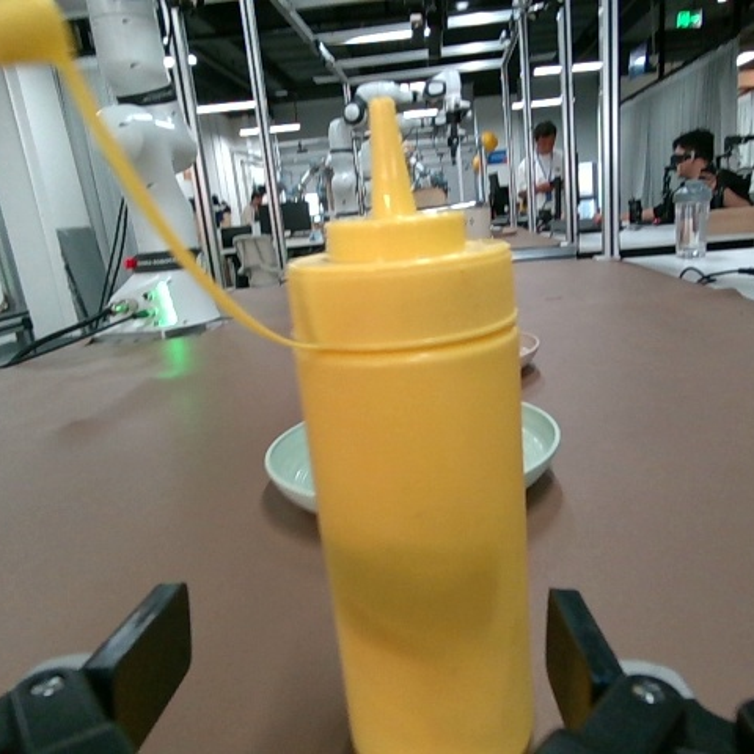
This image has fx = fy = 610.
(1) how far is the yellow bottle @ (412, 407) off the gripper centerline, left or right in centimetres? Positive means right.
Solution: 1.0
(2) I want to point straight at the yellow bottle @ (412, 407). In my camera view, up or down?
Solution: up
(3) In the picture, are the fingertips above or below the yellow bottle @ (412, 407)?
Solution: below
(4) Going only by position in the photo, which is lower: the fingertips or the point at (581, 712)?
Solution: the point at (581, 712)
